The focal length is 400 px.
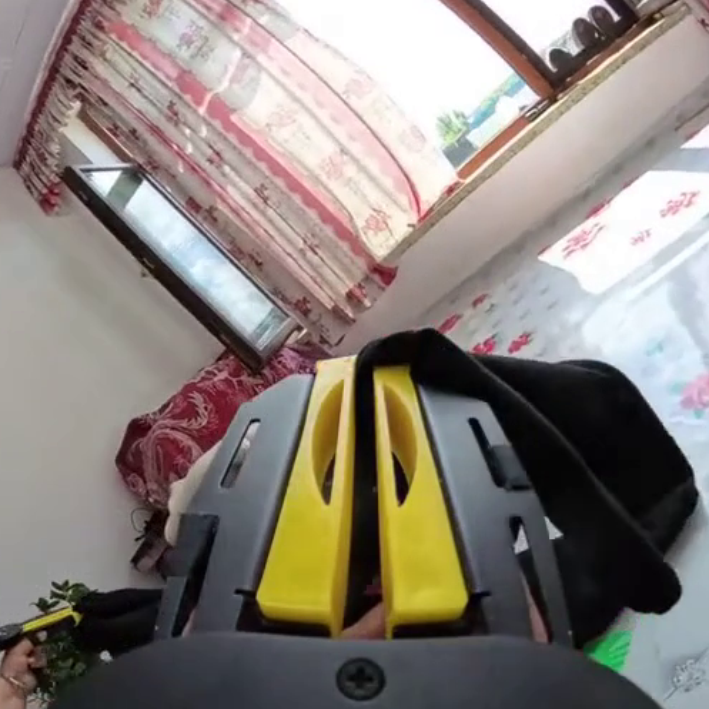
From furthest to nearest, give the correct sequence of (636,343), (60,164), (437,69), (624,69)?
(60,164) > (437,69) > (624,69) > (636,343)

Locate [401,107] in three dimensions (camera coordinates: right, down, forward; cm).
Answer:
(21.4, -108.5, 157.7)

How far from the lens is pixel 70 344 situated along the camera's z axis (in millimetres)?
1733

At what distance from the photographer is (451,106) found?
158.8 cm

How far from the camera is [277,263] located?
6.270 ft

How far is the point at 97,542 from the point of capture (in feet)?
4.33

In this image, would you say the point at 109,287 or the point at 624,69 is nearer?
the point at 624,69

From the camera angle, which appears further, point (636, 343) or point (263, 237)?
point (263, 237)

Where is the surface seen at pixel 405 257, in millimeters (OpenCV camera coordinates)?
(234, -439, 1779)

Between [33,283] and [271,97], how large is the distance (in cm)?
157.9

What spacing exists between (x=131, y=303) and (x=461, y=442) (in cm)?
249.9

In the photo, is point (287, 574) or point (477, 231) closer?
point (287, 574)

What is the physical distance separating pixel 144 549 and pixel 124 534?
5.91 inches

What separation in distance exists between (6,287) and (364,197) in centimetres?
190.4

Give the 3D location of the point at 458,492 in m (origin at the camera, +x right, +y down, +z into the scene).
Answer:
(0.021, 0.027, 0.074)

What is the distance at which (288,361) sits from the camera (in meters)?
2.03

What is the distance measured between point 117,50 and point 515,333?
7.455 ft

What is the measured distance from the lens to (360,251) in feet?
6.06

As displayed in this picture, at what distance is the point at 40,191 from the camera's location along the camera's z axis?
6.531 ft

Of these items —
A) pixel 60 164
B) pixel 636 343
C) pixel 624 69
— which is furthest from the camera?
pixel 60 164

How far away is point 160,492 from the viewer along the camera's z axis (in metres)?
1.46

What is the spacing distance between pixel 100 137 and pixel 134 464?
1.79 m

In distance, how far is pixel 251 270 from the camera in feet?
6.41
